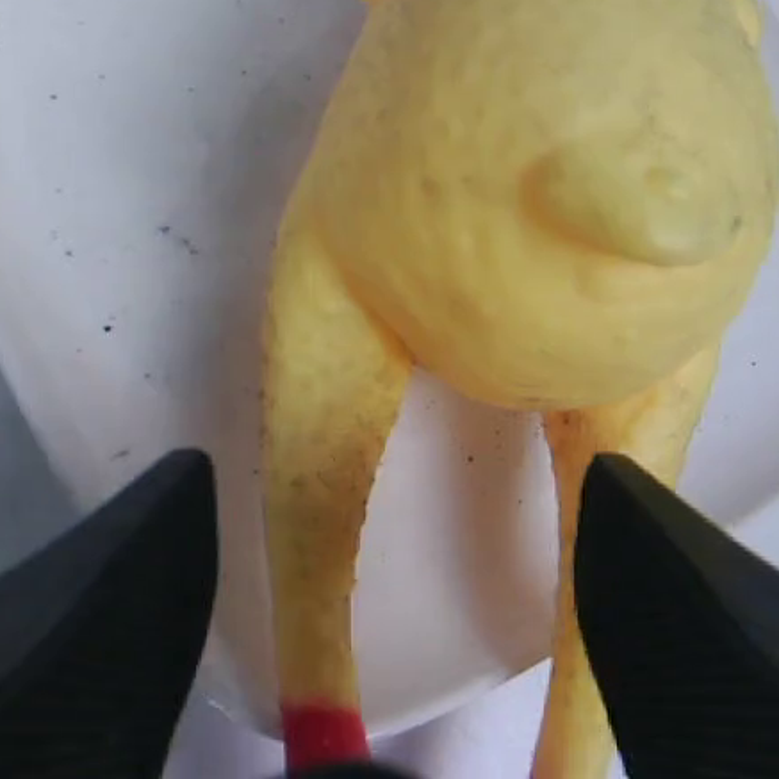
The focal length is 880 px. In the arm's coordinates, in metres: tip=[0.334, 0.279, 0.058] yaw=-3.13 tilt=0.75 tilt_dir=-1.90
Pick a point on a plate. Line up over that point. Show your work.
Plate: pixel (36, 191)
Going straight down, the gripper lands at: (357, 568)
Error right in the picture ≈ -0.058 m
Error up in the picture ≈ 0.076 m
Picture right, in the arm's axes = (cos(yaw), sin(yaw)) = (cos(-3.13), sin(-3.13)) = (-1.000, -0.012)
Picture up, in the arm's axes = (-sin(yaw), cos(yaw)) = (0.012, -1.000)
Move = error right × picture right + error up × picture up = -0.058 × (-1.000, -0.012) + 0.076 × (0.012, -1.000) = (0.059, -0.075) m
Target = tip + move = (0.334, 0.279) + (0.059, -0.075) = (0.393, 0.204) m
Distance to move = √(0.059² + (-0.075)²) = 0.095 m
Lined up before the move (within 0.02 m)? 0.095 ≥ 0.02, so no
